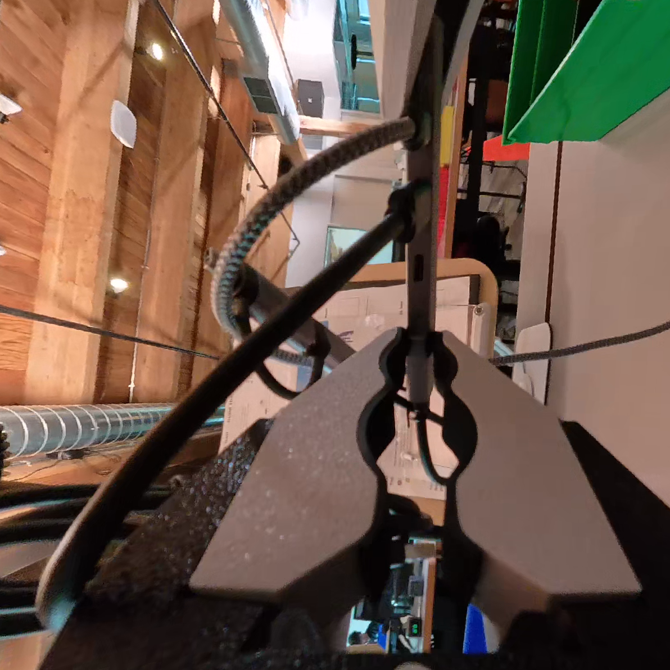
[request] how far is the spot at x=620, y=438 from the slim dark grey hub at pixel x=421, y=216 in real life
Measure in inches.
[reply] 12.9 inches
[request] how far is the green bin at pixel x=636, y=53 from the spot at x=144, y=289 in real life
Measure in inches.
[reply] 197.2 inches
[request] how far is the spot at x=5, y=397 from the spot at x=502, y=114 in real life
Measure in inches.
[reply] 183.7 inches
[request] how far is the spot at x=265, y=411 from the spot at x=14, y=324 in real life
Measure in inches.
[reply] 132.6 inches
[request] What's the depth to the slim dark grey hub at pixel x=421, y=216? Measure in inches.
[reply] 5.1 inches
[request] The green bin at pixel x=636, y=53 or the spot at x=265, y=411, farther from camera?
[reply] the spot at x=265, y=411
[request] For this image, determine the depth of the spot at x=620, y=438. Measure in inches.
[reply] 13.4 inches
